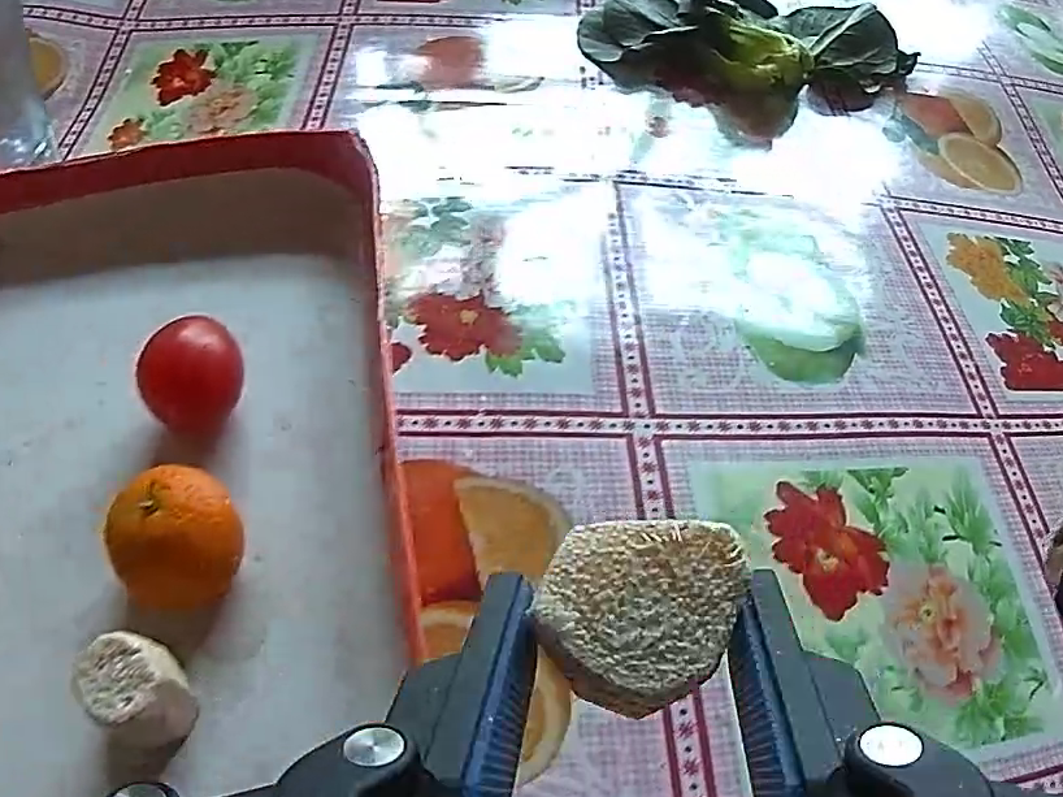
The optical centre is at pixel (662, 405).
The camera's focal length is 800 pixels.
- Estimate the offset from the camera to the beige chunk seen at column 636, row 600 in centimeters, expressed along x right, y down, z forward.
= [0.1, 2.8, 10.4]
